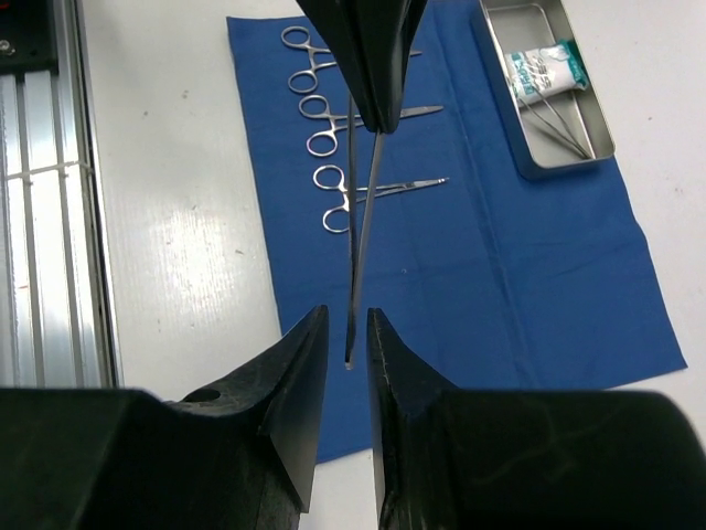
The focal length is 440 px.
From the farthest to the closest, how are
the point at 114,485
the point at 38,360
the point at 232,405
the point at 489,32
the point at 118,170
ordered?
the point at 489,32
the point at 118,170
the point at 38,360
the point at 232,405
the point at 114,485

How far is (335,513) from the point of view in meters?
0.346

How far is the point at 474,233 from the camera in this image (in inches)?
16.07

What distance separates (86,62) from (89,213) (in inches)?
6.02

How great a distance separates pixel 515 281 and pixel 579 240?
0.264ft

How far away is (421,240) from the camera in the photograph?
401 millimetres

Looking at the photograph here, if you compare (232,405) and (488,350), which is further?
(488,350)

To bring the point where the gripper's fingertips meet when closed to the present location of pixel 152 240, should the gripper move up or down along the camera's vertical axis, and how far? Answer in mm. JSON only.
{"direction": "up", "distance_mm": 38}

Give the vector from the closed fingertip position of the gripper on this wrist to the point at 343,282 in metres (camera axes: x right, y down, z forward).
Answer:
(-0.011, -0.001, 0.236)

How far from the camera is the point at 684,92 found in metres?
0.471

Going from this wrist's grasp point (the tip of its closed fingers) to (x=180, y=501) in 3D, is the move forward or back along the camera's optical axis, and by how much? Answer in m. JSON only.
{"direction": "back", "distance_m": 0.110}

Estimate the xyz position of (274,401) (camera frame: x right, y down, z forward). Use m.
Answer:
(-0.015, 0.024, 0.075)

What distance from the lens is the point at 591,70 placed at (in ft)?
1.524

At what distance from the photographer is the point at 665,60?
18.81 inches

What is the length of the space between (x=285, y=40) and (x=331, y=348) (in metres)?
0.307

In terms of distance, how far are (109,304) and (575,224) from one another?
0.432 metres

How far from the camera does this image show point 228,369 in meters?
0.363

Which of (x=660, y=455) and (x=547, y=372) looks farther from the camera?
(x=547, y=372)

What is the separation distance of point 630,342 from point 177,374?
1.335 ft

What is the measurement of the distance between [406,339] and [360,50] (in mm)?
292

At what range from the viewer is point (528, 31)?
0.465 metres

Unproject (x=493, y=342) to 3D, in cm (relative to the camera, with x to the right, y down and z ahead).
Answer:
(11.8, 7.2, 38.8)

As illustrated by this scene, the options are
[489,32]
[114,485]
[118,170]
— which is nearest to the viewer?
[114,485]

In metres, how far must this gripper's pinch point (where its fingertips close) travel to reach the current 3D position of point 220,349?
0.250

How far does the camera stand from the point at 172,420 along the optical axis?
0.123ft

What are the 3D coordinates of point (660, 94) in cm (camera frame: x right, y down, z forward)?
(32.5, -18.3, 46.7)

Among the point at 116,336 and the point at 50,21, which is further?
the point at 50,21
